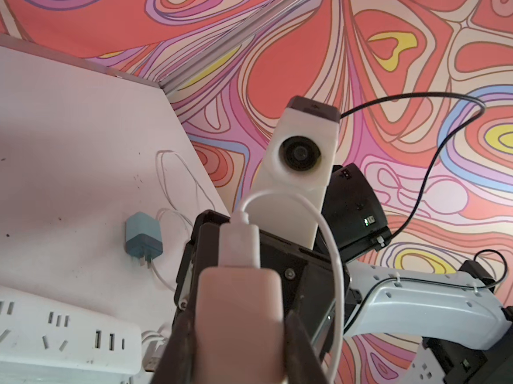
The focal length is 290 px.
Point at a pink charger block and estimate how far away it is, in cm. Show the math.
Pixel: (239, 337)
Edges: (198, 348), (284, 343)
Span in pixels = √((284 − 198)² + (348 − 343)²) = 86 px
Real span ≈ 2.4 cm
Depth = focal length × real span ÷ span in pixels = 290 × 2.4 ÷ 86 = 8.1 cm
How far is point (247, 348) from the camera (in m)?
0.082
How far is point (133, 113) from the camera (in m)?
0.526
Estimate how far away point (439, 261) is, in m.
0.721
